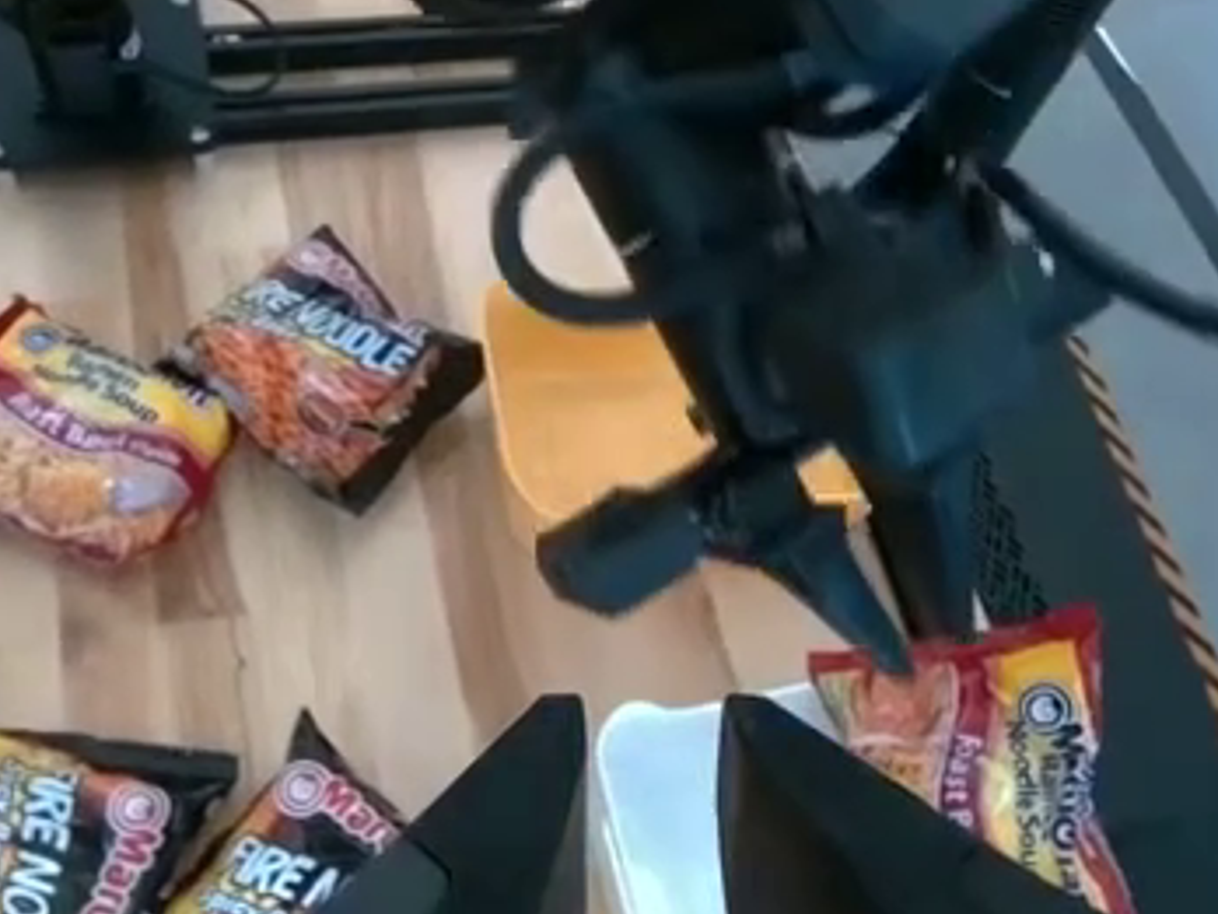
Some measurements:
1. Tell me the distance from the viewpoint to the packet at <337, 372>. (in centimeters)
Depth: 54.5 cm.
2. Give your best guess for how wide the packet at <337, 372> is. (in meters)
About 0.116 m.
